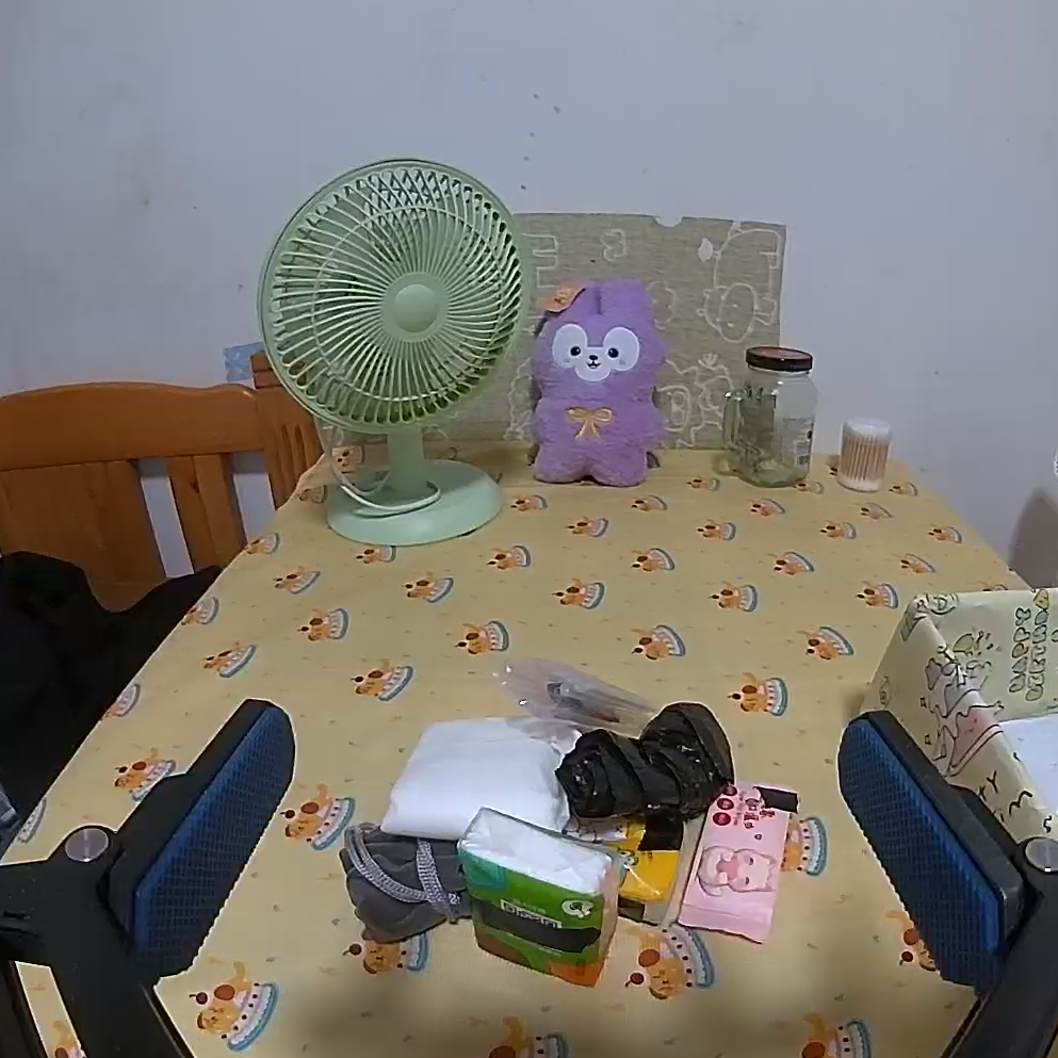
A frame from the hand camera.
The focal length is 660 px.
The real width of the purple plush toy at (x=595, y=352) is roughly 12.7 cm.
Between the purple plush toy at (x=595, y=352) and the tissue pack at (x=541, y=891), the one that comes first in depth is the tissue pack.
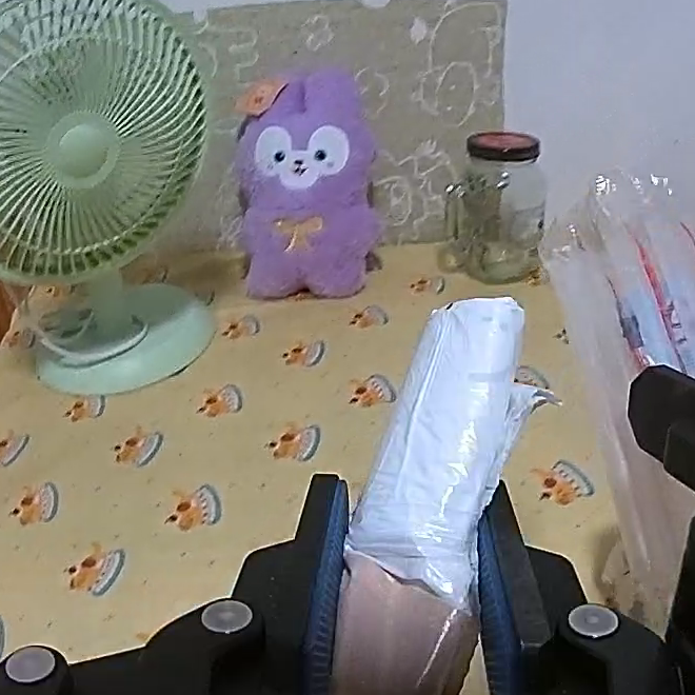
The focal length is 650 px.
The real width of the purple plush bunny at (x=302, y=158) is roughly 12.5 cm.
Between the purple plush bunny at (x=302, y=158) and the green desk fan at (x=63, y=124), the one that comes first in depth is the green desk fan.
